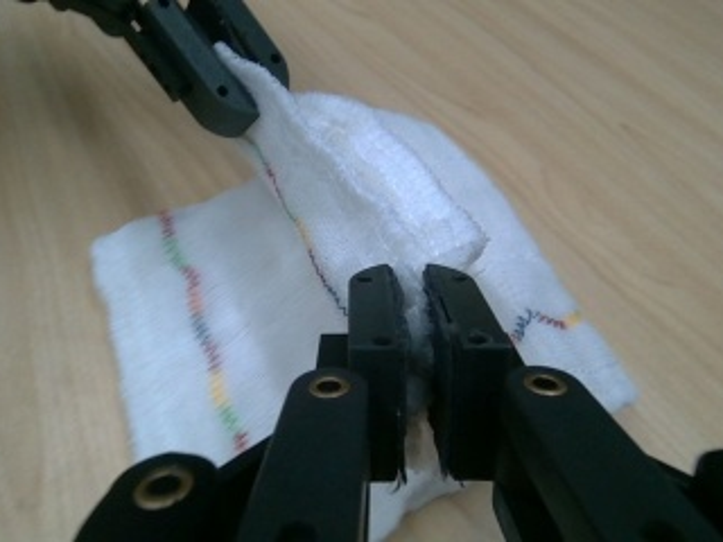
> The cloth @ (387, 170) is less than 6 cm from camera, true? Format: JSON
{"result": false}
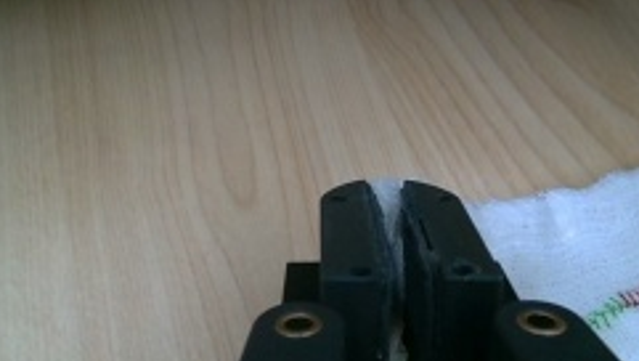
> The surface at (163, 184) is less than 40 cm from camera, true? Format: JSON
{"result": true}
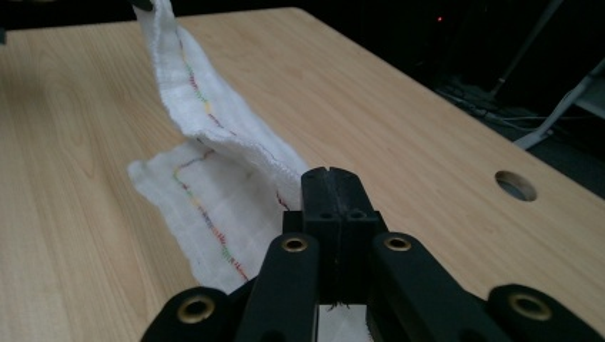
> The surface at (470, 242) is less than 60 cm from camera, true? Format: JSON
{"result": true}
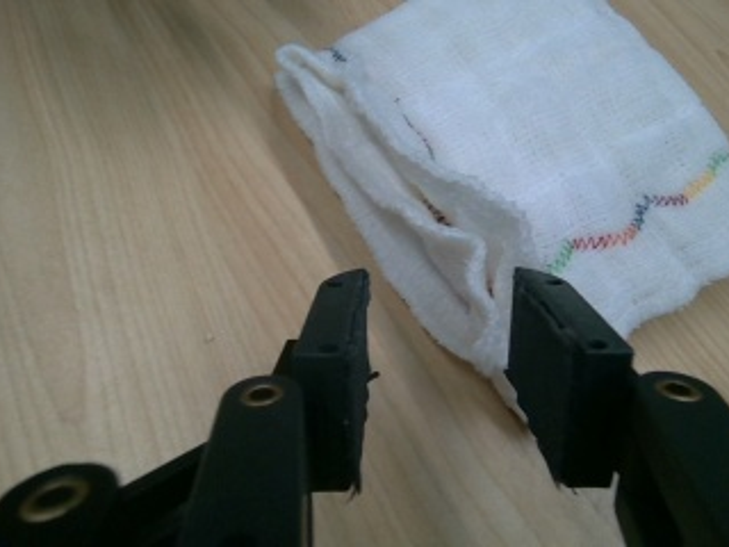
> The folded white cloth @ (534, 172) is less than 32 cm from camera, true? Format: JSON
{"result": true}
